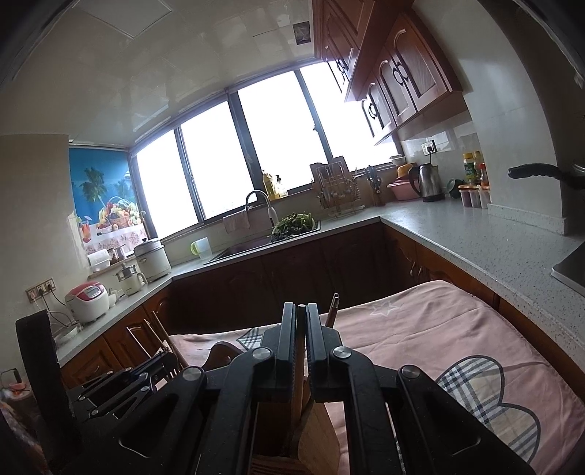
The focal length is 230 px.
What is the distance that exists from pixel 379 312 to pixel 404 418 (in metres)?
0.43

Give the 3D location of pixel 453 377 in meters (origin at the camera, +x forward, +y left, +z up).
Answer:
(0.214, -0.211, -0.172)

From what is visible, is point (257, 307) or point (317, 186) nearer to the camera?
point (257, 307)

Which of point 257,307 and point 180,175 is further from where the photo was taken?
point 180,175

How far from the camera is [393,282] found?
1172 mm

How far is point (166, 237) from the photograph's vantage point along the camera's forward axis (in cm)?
208.2

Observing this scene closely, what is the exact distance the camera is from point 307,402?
146 mm

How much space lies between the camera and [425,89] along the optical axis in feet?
2.10

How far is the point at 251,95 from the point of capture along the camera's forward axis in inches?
68.94

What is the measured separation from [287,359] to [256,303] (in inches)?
54.38

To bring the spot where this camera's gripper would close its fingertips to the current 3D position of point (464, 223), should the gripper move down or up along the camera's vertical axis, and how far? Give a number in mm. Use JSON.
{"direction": "up", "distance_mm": 132}

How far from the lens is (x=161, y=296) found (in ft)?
4.19

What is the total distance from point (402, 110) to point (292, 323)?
1263 millimetres

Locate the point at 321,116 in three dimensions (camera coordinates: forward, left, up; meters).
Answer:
(1.763, -0.221, 1.206)

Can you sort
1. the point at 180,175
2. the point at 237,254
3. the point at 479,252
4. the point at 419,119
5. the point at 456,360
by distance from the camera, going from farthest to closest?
the point at 180,175 → the point at 237,254 → the point at 419,119 → the point at 479,252 → the point at 456,360

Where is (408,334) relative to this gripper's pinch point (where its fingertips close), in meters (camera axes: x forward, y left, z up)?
(0.217, -0.197, -0.112)

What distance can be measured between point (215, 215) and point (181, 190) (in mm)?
488

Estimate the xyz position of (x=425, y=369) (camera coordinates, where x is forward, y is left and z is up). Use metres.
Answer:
(0.257, -0.186, -0.174)

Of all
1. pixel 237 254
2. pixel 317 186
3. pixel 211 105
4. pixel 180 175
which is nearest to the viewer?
pixel 237 254

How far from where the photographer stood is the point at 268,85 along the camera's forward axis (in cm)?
171.3

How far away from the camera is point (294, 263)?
4.279 ft

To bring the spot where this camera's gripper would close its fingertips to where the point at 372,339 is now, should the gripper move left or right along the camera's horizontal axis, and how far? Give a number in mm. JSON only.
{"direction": "right", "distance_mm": 136}

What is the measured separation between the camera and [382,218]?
1.13 meters

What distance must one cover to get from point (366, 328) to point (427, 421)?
1.309 ft

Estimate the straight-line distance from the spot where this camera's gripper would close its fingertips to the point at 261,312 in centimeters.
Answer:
135.5

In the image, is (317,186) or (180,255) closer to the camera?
(317,186)

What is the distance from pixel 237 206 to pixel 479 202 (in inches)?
74.46
